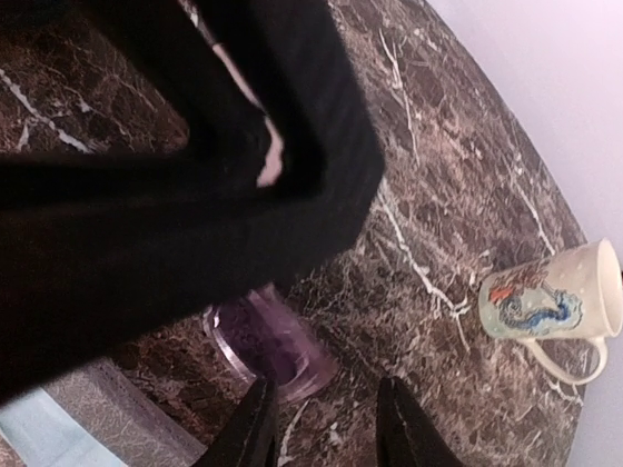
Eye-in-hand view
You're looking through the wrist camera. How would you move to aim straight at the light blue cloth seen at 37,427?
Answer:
The planar move that aligns the end effector with the light blue cloth seen at 37,427 is 15.7 centimeters left and 8.3 centimeters down.
